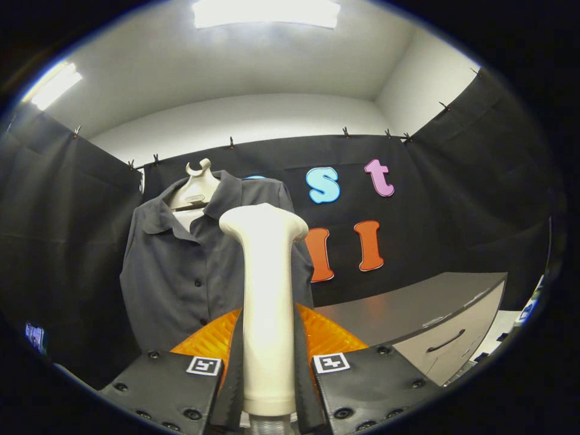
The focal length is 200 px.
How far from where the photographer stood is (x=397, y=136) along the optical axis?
4.921 ft

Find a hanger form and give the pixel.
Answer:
[196,188]

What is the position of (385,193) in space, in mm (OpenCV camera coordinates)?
(656, -190, 1233)

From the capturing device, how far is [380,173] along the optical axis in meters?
1.286

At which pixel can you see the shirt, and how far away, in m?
(191,266), 0.373 m

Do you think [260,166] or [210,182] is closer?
[210,182]

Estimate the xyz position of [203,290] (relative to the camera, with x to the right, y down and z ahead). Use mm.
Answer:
(-173, 172, 351)

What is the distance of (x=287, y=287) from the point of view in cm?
12.1

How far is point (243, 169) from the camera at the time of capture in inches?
49.16

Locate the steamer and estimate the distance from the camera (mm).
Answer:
(267, 290), 114 mm

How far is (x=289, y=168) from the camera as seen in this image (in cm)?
125.5

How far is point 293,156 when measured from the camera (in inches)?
50.95

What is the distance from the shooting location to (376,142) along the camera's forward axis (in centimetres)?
141.5

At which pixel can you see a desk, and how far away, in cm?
(421, 302), 41.2 cm

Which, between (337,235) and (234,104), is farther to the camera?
(234,104)

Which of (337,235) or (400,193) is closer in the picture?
(337,235)

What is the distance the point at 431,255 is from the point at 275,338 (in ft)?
4.747

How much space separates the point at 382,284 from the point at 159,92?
3.009 metres

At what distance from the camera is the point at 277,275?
0.123m

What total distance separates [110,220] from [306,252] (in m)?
1.181

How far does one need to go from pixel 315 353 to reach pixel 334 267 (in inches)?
42.14
